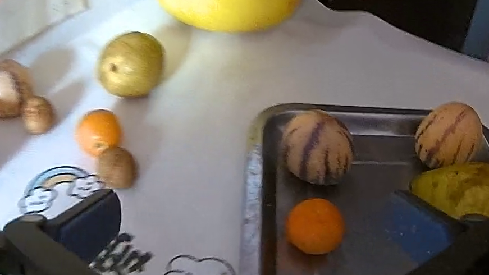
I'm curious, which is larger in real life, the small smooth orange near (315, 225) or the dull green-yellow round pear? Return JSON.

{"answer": "dull green-yellow round pear"}

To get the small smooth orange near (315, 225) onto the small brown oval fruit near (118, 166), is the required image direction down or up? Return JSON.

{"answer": "up"}

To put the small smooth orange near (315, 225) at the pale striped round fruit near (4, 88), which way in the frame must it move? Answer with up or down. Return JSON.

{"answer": "up"}

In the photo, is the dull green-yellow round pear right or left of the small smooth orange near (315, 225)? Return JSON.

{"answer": "left"}

